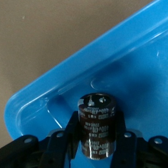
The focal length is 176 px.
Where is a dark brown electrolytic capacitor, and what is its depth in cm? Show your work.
Location: (97, 132)
Edges: (81, 126), (115, 126)
Size in the image = 115 - 81 = 34 px
Actual size ≈ 2.6 cm
Depth = focal length · actual size / size in the image = 176 · 2.6 / 34 = 13.5 cm
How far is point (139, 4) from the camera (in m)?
0.124
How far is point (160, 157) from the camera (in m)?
0.100
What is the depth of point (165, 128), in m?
0.150
